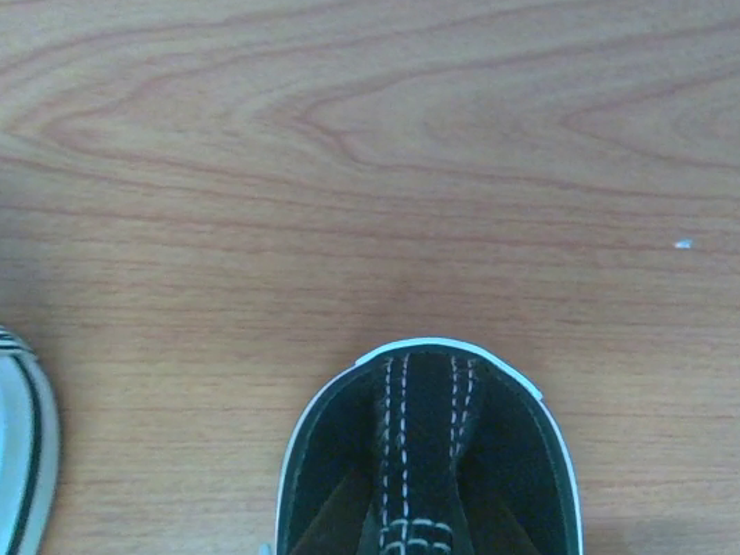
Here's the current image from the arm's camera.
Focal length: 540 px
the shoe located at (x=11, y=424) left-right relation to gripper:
left
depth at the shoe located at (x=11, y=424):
4.5 inches
